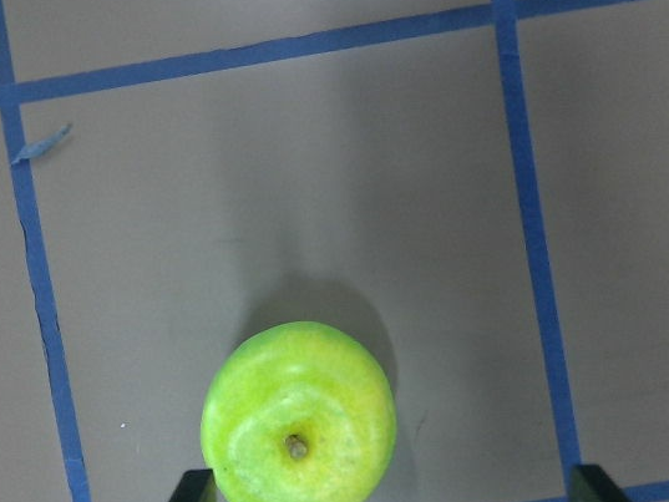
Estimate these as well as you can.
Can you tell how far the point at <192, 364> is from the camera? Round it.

Depth: 0.27 metres.

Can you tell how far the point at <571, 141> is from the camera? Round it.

Depth: 0.27 metres.

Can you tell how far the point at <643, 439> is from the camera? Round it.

Depth: 0.27 metres.

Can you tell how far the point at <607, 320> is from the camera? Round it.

Depth: 0.27 metres.

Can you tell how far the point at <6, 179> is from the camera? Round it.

Depth: 0.27 metres.

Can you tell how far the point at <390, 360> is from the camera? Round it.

Depth: 0.27 metres.

